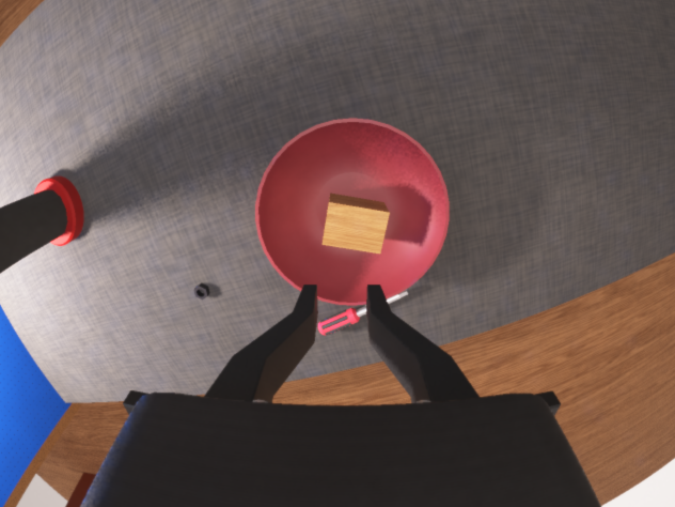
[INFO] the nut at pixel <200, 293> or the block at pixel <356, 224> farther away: nut
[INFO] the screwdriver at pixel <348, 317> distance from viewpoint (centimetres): 35.7
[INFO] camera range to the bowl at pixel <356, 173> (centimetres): 31.1
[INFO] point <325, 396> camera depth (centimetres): 128.3
